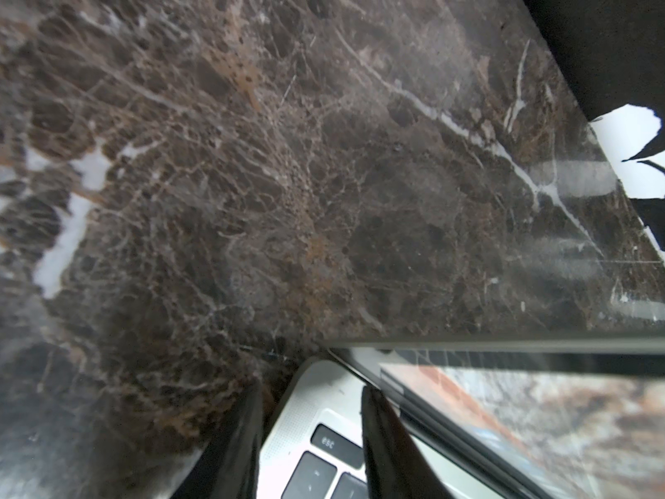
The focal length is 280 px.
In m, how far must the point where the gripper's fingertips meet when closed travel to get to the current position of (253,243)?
0.054

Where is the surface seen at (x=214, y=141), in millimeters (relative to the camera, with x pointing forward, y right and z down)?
(90, -40, -34)

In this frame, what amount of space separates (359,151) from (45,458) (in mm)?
138

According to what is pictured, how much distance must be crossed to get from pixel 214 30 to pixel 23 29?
0.164 feet

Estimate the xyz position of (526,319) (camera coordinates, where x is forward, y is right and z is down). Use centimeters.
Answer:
(19.9, 12.8, 4.3)

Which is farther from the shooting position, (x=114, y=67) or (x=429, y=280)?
(x=429, y=280)

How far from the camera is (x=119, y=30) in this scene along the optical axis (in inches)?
2.98

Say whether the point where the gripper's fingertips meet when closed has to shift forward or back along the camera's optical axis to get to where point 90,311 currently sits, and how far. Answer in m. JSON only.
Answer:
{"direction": "back", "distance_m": 0.023}

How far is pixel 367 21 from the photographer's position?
0.409 ft

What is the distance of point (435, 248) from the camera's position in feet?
0.490

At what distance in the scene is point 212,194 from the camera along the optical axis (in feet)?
0.296

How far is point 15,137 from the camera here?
0.211ft

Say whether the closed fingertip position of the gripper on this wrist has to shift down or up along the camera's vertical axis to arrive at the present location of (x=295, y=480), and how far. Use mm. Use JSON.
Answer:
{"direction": "down", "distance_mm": 26}

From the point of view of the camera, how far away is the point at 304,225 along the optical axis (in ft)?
0.356

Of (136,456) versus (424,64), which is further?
(424,64)

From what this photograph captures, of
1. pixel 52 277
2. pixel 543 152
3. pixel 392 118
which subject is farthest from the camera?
pixel 543 152

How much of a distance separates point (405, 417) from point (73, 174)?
12.9 centimetres

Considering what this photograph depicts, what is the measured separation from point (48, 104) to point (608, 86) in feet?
1.244

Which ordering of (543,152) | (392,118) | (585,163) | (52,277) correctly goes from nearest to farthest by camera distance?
(52,277) < (392,118) < (543,152) < (585,163)

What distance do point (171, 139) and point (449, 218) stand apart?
0.443 ft

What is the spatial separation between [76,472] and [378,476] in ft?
0.267

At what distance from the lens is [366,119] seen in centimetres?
12.5

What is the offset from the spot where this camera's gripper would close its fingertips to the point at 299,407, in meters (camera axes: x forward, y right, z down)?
(0.003, -0.005, 0.004)

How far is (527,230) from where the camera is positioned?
0.200 meters

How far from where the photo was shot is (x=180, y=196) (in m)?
0.085

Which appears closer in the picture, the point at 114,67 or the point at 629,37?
the point at 114,67

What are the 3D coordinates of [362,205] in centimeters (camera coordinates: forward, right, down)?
(12.4, 1.2, -1.8)
